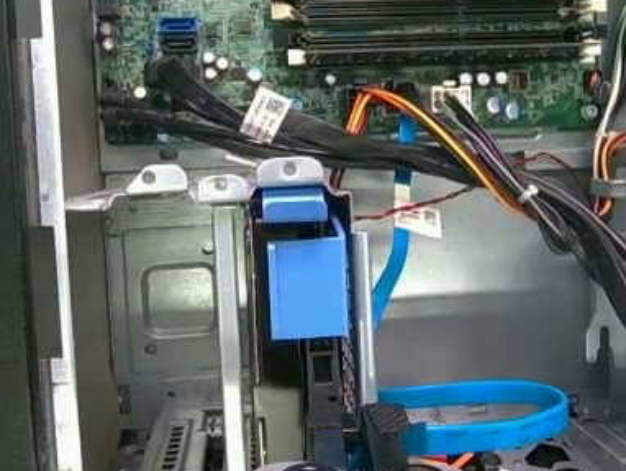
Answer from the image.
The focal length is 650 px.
Q: how far away is point 526,15 from the camera in this shot
Use centimeters. No need to be exact.
A: 30 cm.
Q: Depth estimate for point 353,309, please. Use centimeters. No need to be exact.
A: 19 cm.
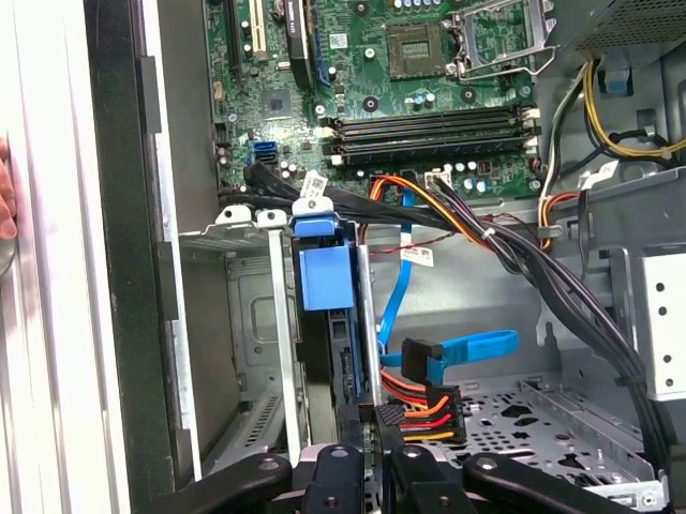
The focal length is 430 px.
Q: how far away is point 434,313 from the camera in this shot
Use centimeters. No need to be exact.
A: 34 cm.
Q: Depth estimate for point 577,207, please. Use centimeters. No need to be exact.
A: 27 cm.
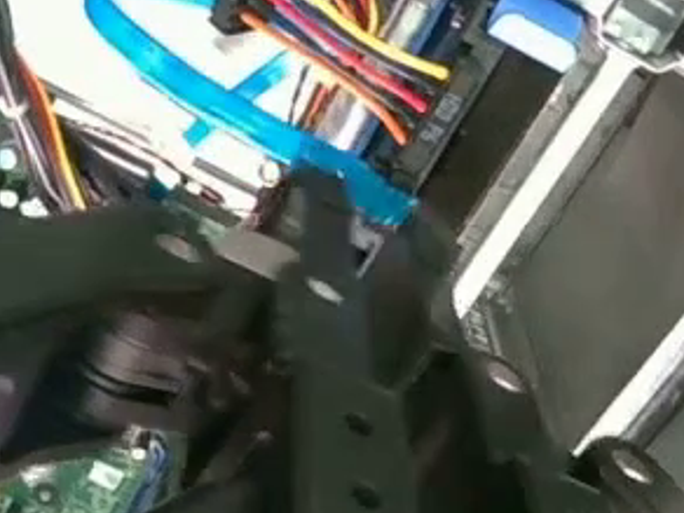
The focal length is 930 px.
Q: how far away is point 570,282 from the camera in this shot
Use centimeters. No need to be exact.
A: 31 cm.
Q: Depth estimate for point 570,382, please. Use centimeters. No need to be exact.
A: 27 cm.
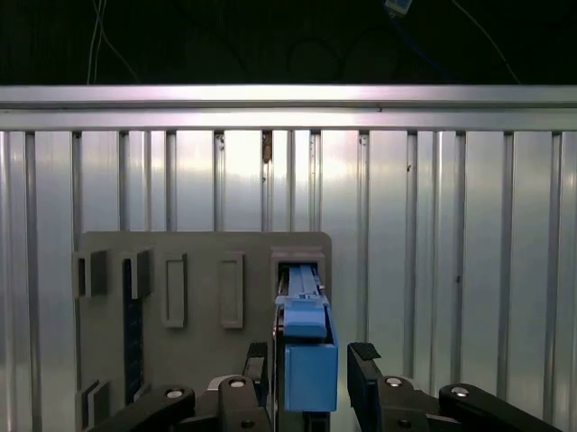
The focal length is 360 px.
Q: how far away is point 372,272 from the camera in this shot
Use centimeters. No need to be exact.
A: 30 cm.
Q: Depth estimate for point 276,30, please. Use centimeters. No need to be exact.
A: 108 cm.
